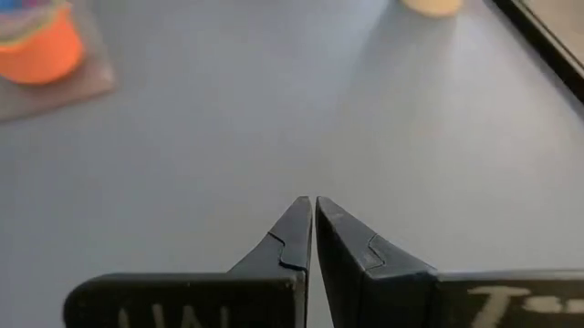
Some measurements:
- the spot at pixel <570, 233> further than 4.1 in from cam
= Yes
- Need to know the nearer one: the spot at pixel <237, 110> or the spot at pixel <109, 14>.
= spot at pixel <237, 110>
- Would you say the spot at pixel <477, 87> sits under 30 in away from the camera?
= Yes
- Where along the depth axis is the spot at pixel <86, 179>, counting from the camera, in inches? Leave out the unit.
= 10
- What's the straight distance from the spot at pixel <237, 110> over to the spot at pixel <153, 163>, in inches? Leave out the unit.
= 4
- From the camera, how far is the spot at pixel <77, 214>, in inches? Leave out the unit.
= 9
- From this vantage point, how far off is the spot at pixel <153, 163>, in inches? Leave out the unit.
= 10
